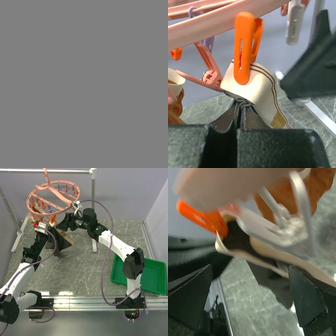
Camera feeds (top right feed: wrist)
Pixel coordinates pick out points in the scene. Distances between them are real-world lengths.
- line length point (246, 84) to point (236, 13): 57 mm
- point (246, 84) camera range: 121 mm
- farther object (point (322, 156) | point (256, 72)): Point (256, 72)
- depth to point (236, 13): 98 mm
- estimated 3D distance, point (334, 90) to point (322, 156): 85 mm
